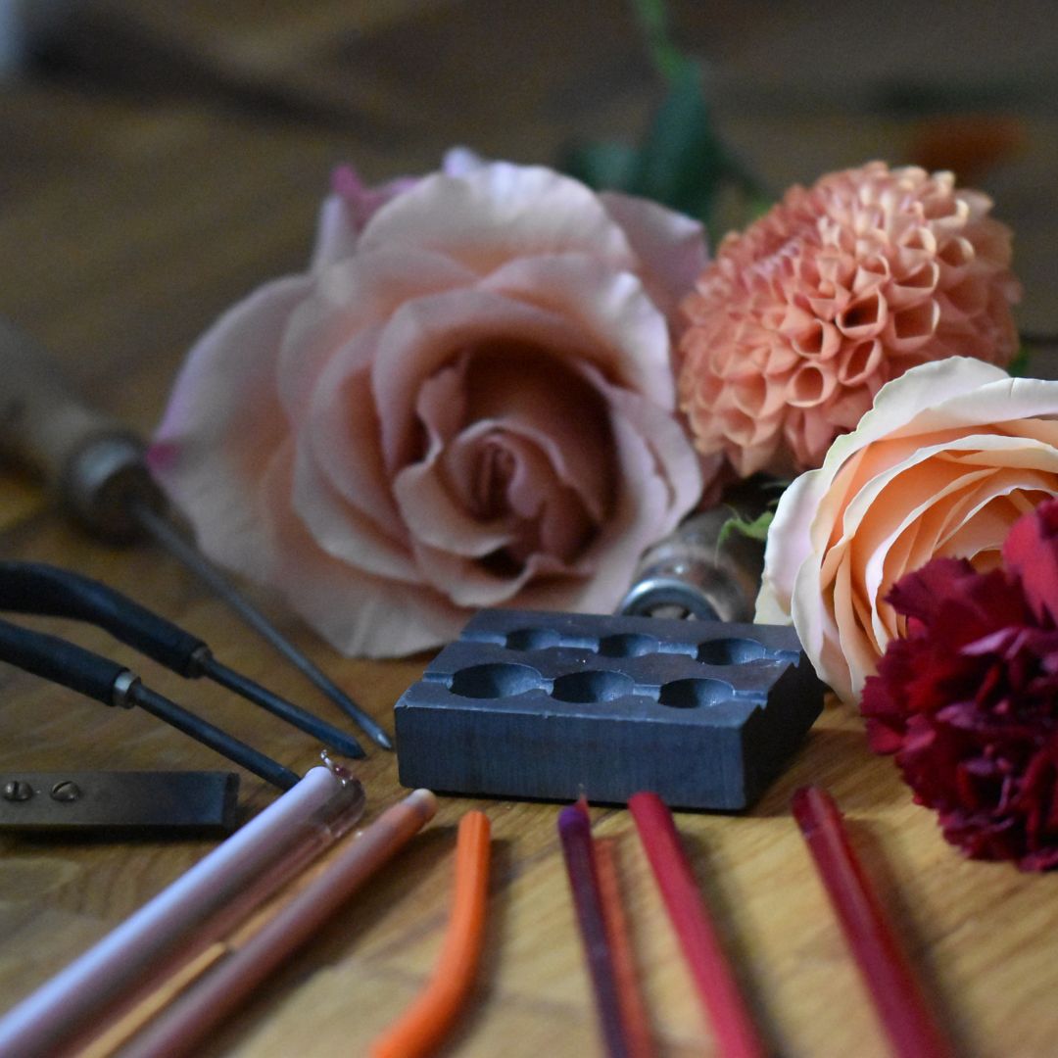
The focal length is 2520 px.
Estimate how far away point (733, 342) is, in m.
0.38
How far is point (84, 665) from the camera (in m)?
0.36
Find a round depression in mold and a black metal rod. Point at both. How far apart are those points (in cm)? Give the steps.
Round depression in mold: pixel (494, 680), depth ≈ 36.2 cm
Black metal rod: pixel (253, 616), depth ≈ 41.7 cm
Offset in the image plane ≈ 4.1 cm
Depth offset = 41.7 - 36.2 = 5.5 cm
Straight-line distance = √(offset in the image plane² + depth offset²) = √(4.1² + 5.5²) = 6.9 cm
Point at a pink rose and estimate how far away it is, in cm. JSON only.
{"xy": [444, 408], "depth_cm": 41.0}
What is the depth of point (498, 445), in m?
0.41
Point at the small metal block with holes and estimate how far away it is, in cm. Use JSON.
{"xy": [608, 708], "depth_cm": 34.7}
